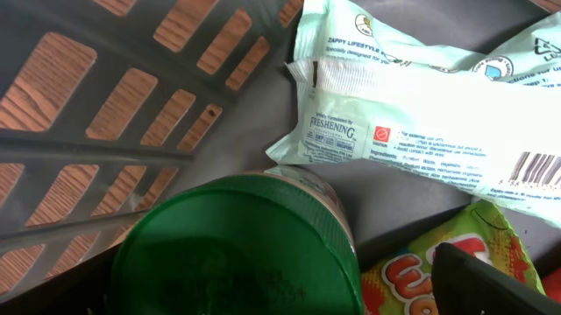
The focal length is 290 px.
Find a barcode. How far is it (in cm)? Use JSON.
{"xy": [536, 167], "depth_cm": 9.1}
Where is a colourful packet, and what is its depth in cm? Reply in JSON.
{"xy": [478, 231], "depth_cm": 11.1}
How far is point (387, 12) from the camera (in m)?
0.130
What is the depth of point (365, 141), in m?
0.101
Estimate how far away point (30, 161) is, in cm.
7.5
